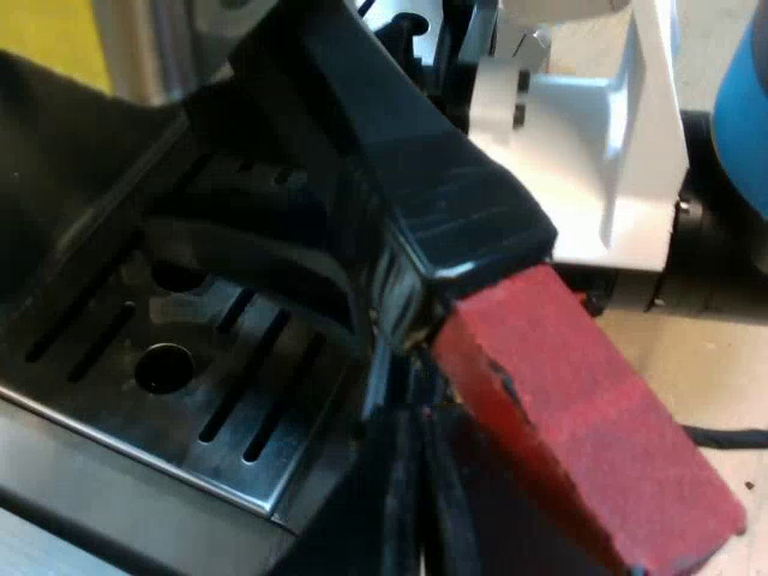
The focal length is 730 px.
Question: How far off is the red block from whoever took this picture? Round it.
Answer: approx. 0.11 metres

